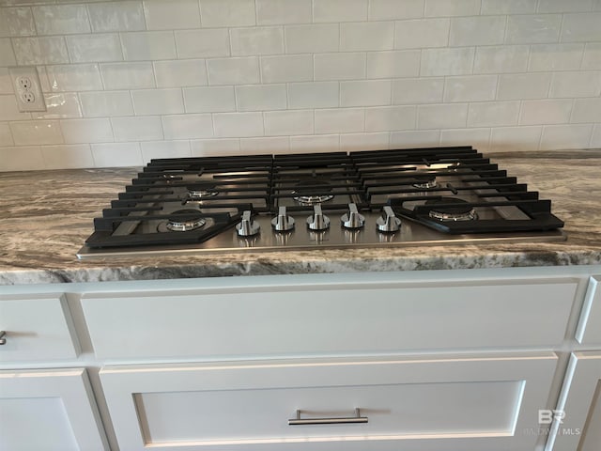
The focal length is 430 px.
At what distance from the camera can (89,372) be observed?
34.4 inches

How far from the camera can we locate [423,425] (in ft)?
3.06

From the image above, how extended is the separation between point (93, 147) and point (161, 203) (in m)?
0.46

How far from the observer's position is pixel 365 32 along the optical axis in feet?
3.89

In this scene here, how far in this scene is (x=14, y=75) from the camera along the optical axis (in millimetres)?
1209

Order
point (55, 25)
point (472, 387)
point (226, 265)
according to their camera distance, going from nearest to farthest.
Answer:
point (226, 265), point (472, 387), point (55, 25)

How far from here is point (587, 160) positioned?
1231 millimetres

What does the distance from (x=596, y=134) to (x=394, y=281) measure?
3.16 feet

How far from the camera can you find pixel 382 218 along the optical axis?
33.2 inches

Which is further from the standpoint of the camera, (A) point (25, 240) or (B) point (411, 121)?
(B) point (411, 121)

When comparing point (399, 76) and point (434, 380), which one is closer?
point (434, 380)

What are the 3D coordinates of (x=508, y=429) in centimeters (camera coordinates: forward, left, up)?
(94, -46, -45)

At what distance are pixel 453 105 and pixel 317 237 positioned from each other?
0.72 m

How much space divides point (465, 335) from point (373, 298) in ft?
0.67

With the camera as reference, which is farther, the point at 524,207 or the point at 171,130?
the point at 171,130

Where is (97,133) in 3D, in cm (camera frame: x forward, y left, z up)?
(129, 61, 28)

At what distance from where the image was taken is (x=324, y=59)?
3.99 ft

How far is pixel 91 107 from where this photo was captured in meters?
1.25

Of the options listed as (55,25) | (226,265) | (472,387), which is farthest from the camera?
(55,25)

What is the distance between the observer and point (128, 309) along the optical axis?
31.4 inches

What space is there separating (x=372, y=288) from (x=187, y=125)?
80 cm

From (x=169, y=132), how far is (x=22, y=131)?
1.43ft

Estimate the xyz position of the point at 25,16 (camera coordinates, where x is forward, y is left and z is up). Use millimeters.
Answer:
(1148, 738, 561)
